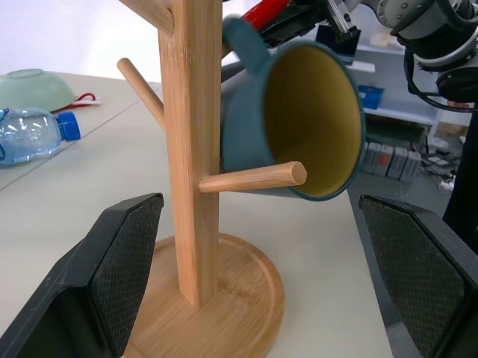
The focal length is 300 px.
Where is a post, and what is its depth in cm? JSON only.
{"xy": [191, 51], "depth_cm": 12.4}
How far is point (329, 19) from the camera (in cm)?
20.7
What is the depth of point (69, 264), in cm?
6.1
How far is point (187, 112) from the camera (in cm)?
13.5
